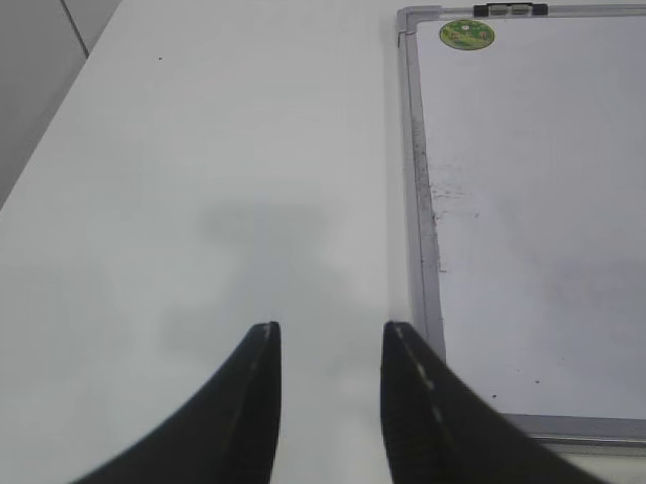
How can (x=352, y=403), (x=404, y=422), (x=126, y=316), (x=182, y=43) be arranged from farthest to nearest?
(x=182, y=43) → (x=126, y=316) → (x=352, y=403) → (x=404, y=422)

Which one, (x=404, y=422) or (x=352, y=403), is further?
(x=352, y=403)

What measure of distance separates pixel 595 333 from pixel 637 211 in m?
0.113

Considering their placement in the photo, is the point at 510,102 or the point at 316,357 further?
the point at 510,102

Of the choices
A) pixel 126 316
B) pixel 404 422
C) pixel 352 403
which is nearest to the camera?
pixel 404 422

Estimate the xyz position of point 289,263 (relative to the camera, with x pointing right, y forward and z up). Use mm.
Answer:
(-25, 377, -16)

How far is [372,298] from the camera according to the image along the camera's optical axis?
1.168ft

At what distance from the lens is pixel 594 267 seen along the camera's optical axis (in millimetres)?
357

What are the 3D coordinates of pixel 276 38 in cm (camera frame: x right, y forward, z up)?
(-5.0, 55.2, 22.1)

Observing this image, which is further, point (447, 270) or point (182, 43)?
point (182, 43)

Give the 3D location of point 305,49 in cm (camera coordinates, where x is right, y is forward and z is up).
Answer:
(-1.9, 53.6, 20.2)

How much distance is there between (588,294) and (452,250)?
0.091m

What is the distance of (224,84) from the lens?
510 mm

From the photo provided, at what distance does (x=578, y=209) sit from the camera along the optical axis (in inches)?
15.23

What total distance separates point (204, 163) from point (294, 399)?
223 mm

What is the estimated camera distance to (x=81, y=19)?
602 millimetres

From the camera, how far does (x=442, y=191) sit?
15.97 inches

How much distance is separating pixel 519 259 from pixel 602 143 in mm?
144

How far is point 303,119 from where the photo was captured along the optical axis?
0.470 m

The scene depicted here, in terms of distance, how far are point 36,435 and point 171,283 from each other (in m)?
0.121

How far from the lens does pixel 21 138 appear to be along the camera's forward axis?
0.541m

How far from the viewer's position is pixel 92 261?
15.30 inches

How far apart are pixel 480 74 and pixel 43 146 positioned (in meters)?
0.410
